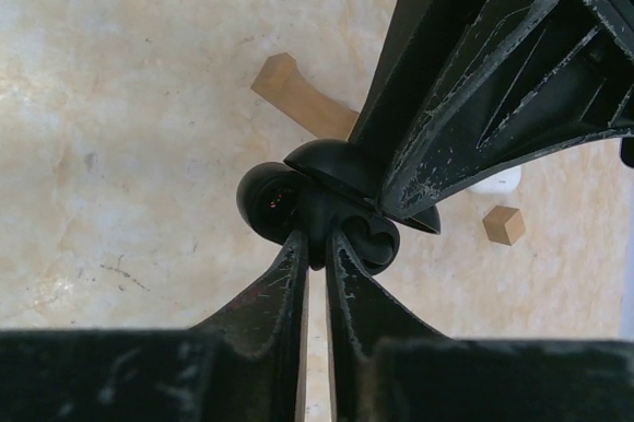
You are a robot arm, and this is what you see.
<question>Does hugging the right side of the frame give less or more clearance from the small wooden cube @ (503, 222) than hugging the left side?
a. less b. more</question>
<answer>a. less</answer>
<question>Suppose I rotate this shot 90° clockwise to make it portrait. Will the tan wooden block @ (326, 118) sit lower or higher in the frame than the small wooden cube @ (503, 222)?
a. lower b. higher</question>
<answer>b. higher</answer>
